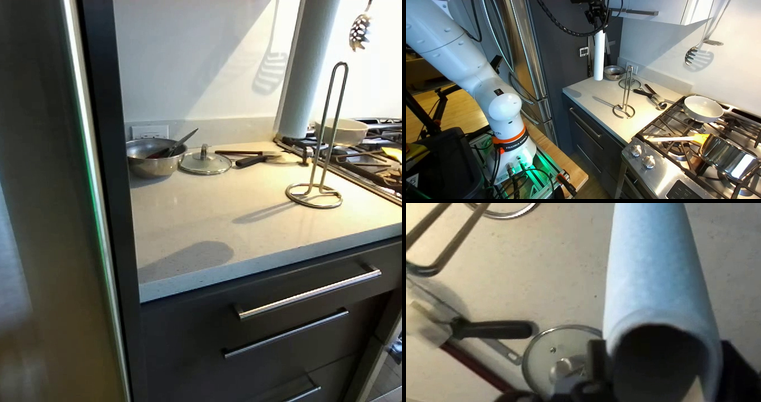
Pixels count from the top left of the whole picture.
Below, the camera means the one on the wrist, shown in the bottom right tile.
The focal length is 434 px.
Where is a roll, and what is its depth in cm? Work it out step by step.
Location: (658, 247)
Edges: (603, 315), (708, 292)
Span in pixels = √((708 − 603)² + (315 − 292)²) = 107 px
True span ≈ 4.3 cm
Depth = focal length × true span / span in pixels = 434 × 4.3 / 107 = 17.4 cm
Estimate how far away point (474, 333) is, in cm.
69.9
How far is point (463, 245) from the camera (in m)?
0.637
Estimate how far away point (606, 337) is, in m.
0.157
